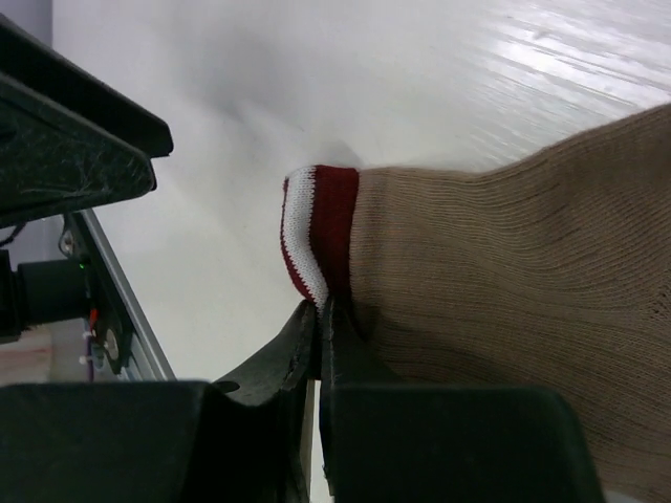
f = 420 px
Give me the depth of point (51, 253).
Answer: Point (51, 253) has a depth from the camera of 0.628 m.
How far from the camera would you say the tan-brown sock at pixel (504, 262) is?
Answer: The estimated depth of the tan-brown sock at pixel (504, 262) from the camera is 0.104 m.
I'm checking: point (265, 87) further than 0.12 m from the camera? (yes/no)
Answer: Yes
